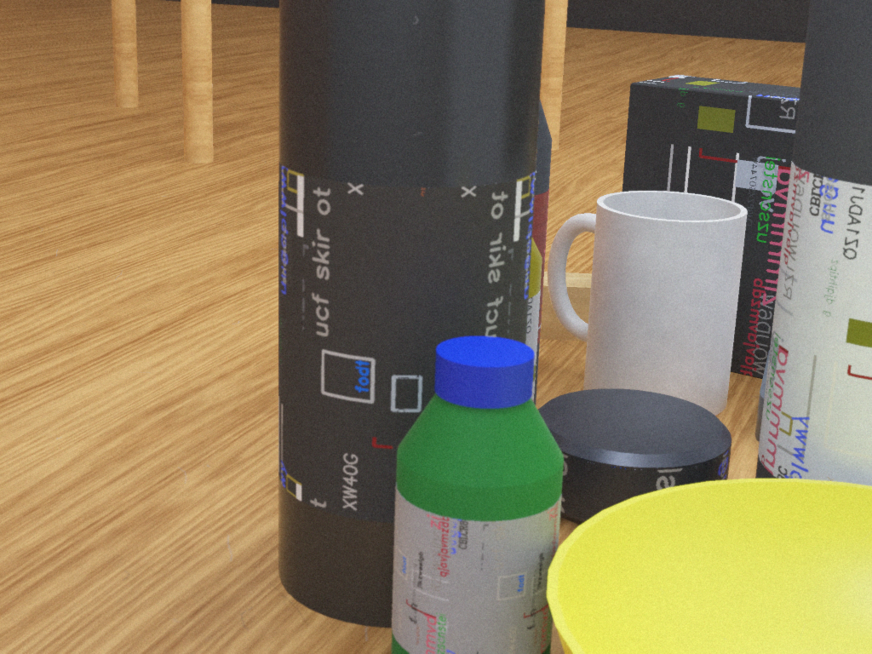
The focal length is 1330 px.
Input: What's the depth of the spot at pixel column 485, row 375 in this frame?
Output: Roughly 15 inches.
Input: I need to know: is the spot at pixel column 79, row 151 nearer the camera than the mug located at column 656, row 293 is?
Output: Nope.
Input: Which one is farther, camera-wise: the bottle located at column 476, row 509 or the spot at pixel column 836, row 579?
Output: The farther one is the spot at pixel column 836, row 579.
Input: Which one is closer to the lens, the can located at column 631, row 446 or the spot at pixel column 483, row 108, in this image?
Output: The spot at pixel column 483, row 108 is closer.
